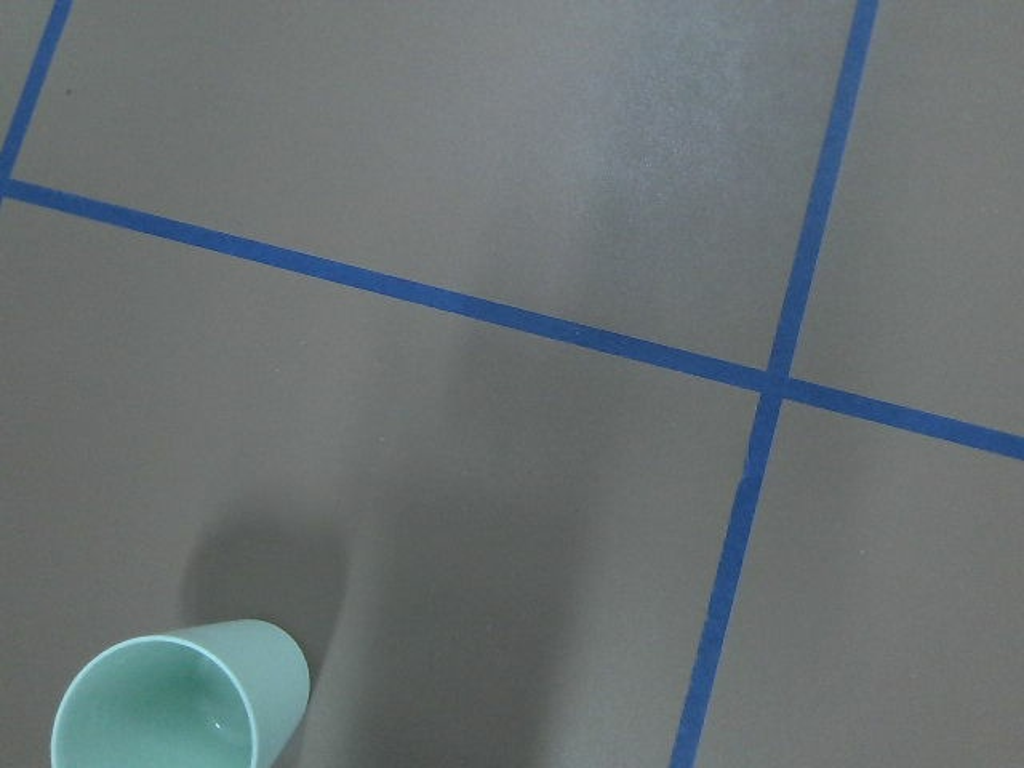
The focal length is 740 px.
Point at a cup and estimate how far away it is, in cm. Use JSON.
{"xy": [212, 695], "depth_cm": 33.8}
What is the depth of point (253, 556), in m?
0.348
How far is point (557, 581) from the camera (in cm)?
33.7
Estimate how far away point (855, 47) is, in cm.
35.5
